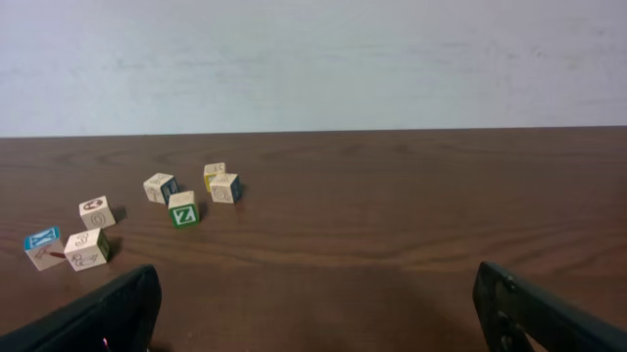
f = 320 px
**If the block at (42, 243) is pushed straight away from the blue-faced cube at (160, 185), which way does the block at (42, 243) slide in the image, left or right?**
left

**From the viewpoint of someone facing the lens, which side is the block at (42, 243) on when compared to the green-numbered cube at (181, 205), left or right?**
right

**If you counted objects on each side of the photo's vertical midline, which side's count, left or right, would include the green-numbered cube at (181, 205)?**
left

